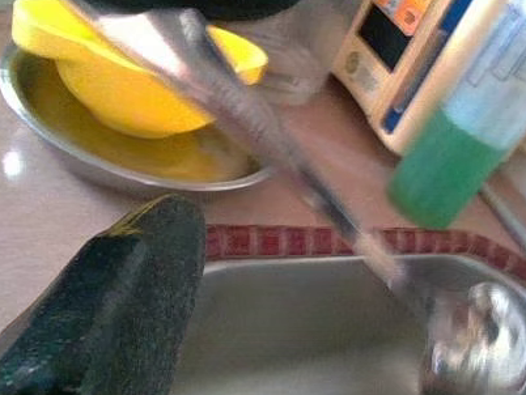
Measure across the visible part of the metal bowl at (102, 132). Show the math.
Real size ≈ 12.4 cm
Opposite edges: (1, 92), (239, 188)
Size in pixels = √((239 - 1)² + (188 - 92)²) = 257 px
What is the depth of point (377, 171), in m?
0.43
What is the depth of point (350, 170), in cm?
41.0
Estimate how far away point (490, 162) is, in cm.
36.5
